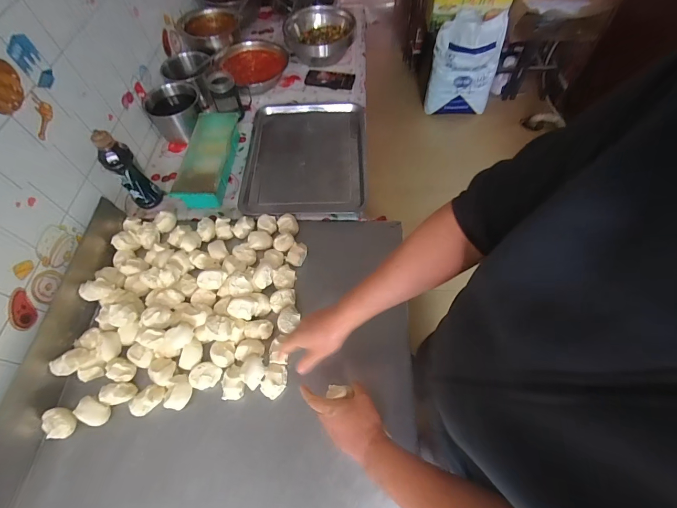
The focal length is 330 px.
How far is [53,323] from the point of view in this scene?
2.170 feet

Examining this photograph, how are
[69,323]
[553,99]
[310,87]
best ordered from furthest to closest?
[553,99] > [310,87] > [69,323]

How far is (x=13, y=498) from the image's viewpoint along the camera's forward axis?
0.566 meters

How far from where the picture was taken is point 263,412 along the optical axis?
62.2 cm

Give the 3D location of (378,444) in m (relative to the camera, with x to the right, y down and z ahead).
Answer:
(0.055, 0.262, 0.456)

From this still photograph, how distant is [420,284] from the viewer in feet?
1.493

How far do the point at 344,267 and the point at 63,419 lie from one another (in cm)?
60.2

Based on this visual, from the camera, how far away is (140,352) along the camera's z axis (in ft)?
2.176

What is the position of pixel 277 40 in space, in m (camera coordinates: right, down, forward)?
(-0.232, -0.808, 1.255)

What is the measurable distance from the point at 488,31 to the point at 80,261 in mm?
1934

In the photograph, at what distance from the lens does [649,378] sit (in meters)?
0.187

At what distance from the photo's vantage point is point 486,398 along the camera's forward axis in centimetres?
32.3

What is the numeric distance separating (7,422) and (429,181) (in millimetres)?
1859

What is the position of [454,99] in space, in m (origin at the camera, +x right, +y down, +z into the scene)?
(0.683, -0.909, 1.956)

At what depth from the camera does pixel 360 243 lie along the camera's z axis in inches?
31.68

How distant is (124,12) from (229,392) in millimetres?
972

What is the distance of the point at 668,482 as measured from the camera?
0.555 feet

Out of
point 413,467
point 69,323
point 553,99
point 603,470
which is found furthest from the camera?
point 553,99

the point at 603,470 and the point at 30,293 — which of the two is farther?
the point at 30,293

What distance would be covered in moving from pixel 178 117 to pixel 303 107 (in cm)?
36.7

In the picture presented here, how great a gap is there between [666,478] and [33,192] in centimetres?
89.5

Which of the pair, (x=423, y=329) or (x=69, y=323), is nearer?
(x=69, y=323)
